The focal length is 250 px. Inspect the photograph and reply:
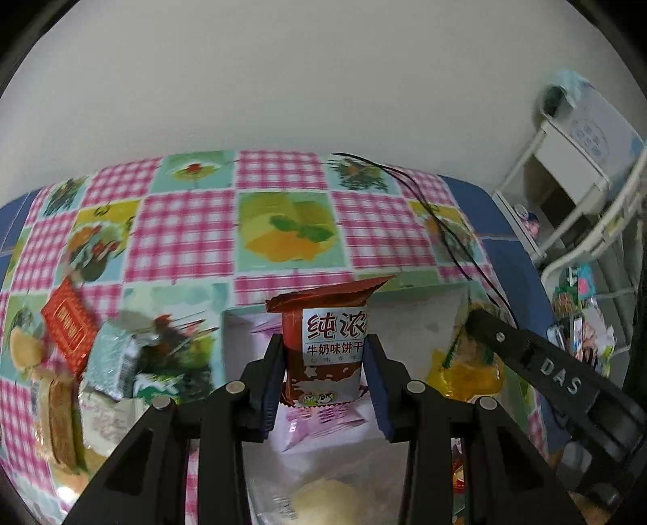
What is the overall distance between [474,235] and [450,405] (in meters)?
0.384

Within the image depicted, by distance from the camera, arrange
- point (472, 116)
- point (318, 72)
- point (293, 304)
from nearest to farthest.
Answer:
point (293, 304)
point (318, 72)
point (472, 116)

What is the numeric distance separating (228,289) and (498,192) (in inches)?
27.19

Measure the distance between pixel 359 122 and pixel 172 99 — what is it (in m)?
0.288

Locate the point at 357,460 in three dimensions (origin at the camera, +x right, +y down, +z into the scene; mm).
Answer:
(29, 154, 166)

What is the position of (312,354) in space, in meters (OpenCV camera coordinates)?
(-0.005, 0.036, 0.112)

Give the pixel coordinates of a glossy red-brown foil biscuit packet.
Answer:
(324, 343)

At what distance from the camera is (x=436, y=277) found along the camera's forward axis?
293mm

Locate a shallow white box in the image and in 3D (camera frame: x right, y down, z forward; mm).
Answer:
[419,315], at (105, 41, 252)

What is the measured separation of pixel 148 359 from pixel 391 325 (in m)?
0.229

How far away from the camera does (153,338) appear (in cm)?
16.8

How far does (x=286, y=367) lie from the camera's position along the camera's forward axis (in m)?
0.115

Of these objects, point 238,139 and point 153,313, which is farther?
point 238,139

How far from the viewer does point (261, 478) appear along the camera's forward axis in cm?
14.3

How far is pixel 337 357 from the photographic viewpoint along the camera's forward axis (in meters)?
0.114

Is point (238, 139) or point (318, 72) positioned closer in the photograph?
point (318, 72)

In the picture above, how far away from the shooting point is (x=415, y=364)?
224mm

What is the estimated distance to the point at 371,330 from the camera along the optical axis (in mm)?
231

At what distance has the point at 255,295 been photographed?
0.747ft
